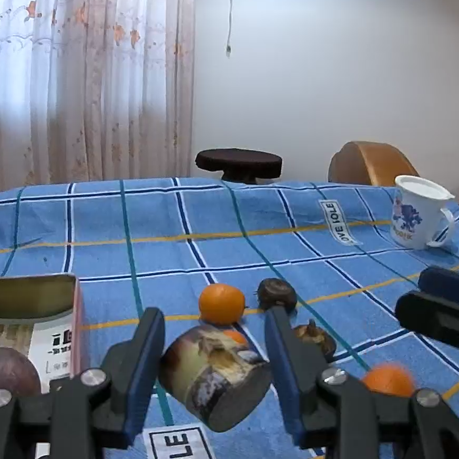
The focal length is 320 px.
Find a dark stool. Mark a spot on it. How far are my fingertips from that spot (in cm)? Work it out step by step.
Where the fingertips would meet: at (213, 318), depth ≈ 13.1 cm
Dark stool: at (242, 165), depth ≈ 209.9 cm
Ahead = object depth - fingertip depth = 209.9 - 13.1 = 196.8 cm
Right of the fingertips ≈ 18.7 cm
Down from the fingertips ≈ -49.4 cm
Straight-line distance = sqrt(ahead^2 + right^2 + down^2) = sqrt(196.8^2 + 18.7^2 + (-49.4)^2) = 203.8 cm
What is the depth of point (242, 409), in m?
0.11
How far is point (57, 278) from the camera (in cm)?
24.1
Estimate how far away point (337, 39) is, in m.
2.09
